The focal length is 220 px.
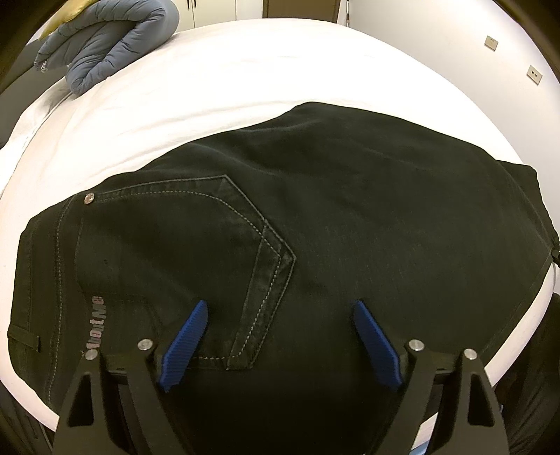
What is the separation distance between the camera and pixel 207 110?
0.20m

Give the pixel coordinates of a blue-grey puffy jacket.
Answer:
[105,39]

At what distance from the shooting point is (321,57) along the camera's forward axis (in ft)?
0.96

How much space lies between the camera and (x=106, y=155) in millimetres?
184

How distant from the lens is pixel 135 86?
0.27 m

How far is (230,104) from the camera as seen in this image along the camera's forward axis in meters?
0.21

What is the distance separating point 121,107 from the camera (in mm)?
235

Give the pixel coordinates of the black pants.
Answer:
(315,217)

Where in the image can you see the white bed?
(217,88)

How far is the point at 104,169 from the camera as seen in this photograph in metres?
0.18
